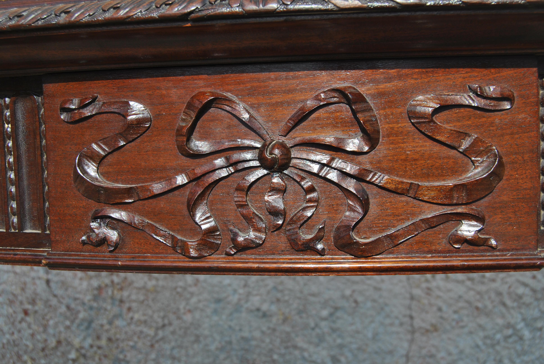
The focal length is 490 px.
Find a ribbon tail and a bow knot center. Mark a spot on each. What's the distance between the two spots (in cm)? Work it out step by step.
Ribbon tail: at (400, 233), depth: about 31.2 cm
Bow knot center: at (275, 155), depth: about 30.9 cm
Offset in the image plane: about 9.3 cm
Depth offset = 31.2 - 30.9 = 0.3 cm
Distance = sqrt(offset in the image plane^2 + depth offset^2) = sqrt(9.3^2 + 0.3^2) = 9.3 cm
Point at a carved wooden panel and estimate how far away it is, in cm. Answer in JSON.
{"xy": [295, 167], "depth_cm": 31.6}
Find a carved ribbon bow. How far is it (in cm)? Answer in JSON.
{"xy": [289, 166], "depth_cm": 31.6}
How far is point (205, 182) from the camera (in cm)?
31.9
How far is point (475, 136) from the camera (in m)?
0.306
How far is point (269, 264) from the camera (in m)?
0.319
